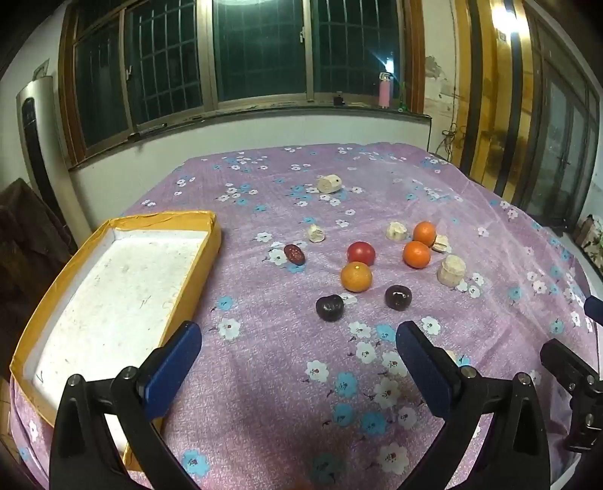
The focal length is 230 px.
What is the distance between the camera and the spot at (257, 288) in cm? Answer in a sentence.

The spot at (257, 288) is at a depth of 23.9 centimeters.

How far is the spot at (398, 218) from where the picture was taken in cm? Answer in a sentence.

The depth of the spot at (398, 218) is 33.8 centimeters.

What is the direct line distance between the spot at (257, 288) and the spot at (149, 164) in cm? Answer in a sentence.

The spot at (257, 288) and the spot at (149, 164) are 151.4 centimeters apart.

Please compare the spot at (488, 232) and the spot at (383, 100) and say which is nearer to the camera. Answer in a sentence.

Measured from the camera, the closer of the spot at (488, 232) and the spot at (383, 100) is the spot at (488, 232).

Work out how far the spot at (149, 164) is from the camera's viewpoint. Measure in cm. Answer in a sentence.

The depth at the spot at (149, 164) is 122.9 centimeters.

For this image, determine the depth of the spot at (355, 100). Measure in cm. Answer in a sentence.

In this image, the depth of the spot at (355, 100) is roughly 114.8 centimeters.

